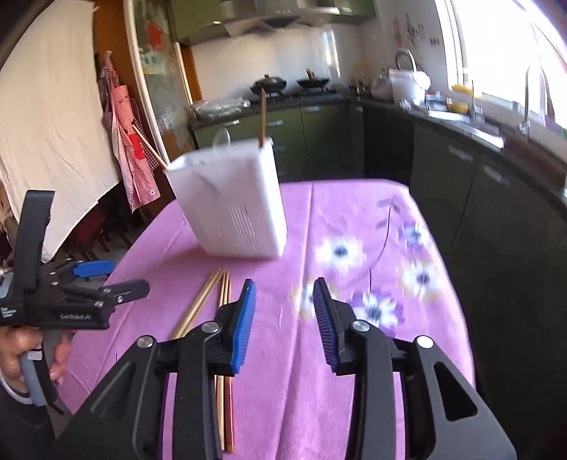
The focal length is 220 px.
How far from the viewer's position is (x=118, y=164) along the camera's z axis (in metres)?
1.02

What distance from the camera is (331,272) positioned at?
28.1 cm

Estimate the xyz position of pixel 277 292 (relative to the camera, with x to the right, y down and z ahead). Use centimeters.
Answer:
(-0.5, 7.5, 27.1)

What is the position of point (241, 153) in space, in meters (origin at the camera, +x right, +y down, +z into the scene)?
(-0.053, -0.105, 0.270)

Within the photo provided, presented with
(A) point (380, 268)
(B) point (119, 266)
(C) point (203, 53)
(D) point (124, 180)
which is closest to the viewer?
(A) point (380, 268)

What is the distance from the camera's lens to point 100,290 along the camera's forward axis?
0.413 ft

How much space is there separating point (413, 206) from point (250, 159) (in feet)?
1.04

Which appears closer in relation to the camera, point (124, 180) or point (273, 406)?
point (273, 406)

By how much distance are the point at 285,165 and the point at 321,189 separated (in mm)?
1446

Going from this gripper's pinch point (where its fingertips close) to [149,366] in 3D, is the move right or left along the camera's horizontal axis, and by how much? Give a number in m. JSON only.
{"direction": "left", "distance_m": 0.045}

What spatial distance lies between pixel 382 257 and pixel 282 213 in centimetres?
15.5

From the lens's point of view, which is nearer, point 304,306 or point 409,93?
point 304,306

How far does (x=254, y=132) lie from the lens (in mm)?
1609

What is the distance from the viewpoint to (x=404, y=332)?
7.61 inches

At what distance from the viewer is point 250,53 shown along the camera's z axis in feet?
5.10

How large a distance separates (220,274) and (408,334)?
262 mm

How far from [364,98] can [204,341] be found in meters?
1.73

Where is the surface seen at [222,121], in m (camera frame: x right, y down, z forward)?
(-0.470, -0.890, 1.521)

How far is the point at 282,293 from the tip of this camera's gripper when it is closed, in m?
0.14

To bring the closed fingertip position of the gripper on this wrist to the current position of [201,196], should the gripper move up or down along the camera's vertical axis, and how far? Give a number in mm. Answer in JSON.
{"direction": "up", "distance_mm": 84}

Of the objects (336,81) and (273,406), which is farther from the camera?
(336,81)

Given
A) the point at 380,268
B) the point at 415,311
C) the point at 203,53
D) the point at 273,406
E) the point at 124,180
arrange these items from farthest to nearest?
the point at 203,53
the point at 124,180
the point at 380,268
the point at 415,311
the point at 273,406

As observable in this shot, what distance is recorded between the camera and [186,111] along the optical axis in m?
1.48

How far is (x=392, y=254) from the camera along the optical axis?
0.28 metres

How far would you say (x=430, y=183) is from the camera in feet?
2.62

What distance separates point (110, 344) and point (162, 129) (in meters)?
1.29

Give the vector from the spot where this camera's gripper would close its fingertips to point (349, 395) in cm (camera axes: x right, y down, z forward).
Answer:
(6.3, 11.6, 2.7)
